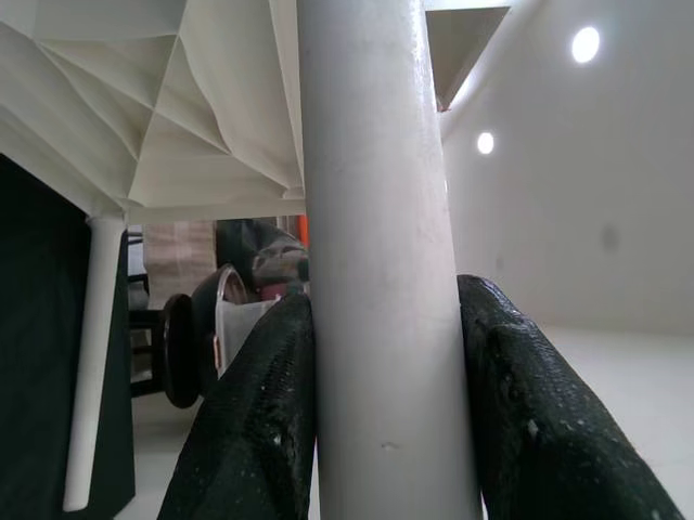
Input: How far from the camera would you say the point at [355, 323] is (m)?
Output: 0.077 meters.
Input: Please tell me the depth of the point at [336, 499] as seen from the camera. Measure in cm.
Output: 7.4 centimeters.
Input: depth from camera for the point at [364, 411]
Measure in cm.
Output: 7.3 centimeters.
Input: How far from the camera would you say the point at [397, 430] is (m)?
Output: 0.071 meters.
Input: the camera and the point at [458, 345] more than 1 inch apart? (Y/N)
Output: Y.
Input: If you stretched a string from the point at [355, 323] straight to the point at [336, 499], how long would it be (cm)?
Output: 3.0 centimeters.
